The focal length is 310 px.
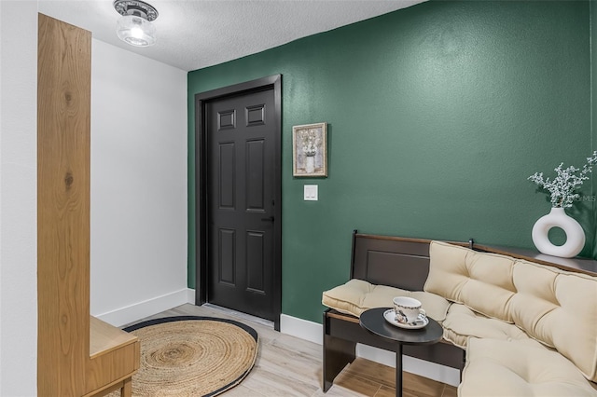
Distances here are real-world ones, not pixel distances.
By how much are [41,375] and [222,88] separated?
2766 mm

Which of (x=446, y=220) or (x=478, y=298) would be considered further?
(x=446, y=220)

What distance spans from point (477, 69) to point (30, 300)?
99.8 inches

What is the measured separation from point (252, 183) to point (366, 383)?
6.43 feet

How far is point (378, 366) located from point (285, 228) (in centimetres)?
132

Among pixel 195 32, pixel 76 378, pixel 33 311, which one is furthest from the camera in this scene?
pixel 195 32

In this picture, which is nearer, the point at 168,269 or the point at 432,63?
the point at 432,63

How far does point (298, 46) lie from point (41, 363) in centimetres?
271

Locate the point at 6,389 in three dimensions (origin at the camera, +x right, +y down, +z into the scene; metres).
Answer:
(-0.88, 0.57, 0.94)

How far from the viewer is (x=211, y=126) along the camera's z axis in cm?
346

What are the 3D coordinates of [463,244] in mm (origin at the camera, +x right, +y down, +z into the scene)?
(1069, 300, 2031)

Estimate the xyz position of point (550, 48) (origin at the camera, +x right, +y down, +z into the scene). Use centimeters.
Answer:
(147, -87, 182)

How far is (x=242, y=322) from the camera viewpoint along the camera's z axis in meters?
3.01

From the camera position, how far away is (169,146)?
337 cm

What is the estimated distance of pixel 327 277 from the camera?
264 cm

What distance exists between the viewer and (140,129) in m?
3.11

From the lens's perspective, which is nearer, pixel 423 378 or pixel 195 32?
pixel 423 378

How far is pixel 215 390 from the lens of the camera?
1.97 metres

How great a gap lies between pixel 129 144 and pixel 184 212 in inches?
36.4

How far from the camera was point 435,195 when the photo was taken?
2188mm

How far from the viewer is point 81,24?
99.8 inches

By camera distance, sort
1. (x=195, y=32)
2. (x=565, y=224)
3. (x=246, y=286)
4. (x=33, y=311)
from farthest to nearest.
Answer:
(x=246, y=286) > (x=195, y=32) > (x=565, y=224) > (x=33, y=311)

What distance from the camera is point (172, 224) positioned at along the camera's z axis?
3424 millimetres
